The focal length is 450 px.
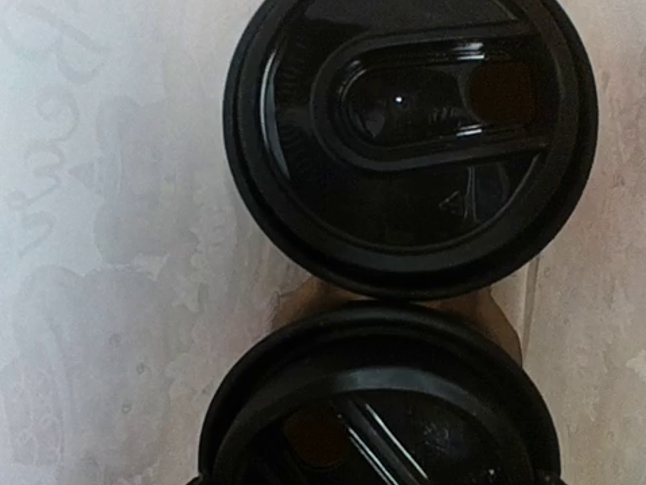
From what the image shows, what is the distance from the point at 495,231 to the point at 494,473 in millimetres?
53

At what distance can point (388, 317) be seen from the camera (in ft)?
0.316

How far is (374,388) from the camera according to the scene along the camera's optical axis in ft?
0.284

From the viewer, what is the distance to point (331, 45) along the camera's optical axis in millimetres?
98

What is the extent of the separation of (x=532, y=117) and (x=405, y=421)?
7.1 cm

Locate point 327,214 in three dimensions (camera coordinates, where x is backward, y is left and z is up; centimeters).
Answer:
(-10.2, -0.1, 0.6)

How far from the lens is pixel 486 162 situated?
0.306 feet

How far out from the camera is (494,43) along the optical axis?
90mm

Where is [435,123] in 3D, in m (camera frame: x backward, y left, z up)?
(-0.096, -0.024, 0.026)

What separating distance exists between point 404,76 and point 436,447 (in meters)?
0.081

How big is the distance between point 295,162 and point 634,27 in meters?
0.215

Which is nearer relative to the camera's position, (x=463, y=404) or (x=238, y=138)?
(x=463, y=404)

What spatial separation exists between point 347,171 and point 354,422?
0.054 meters

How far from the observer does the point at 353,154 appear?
3.89 inches

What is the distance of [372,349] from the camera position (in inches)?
3.61

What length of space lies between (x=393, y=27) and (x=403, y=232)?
47mm

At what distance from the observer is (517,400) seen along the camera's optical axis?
3.58 inches

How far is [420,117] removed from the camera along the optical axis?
0.316 feet

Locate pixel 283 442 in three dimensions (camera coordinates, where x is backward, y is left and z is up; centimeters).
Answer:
(-9.3, 0.9, -4.3)
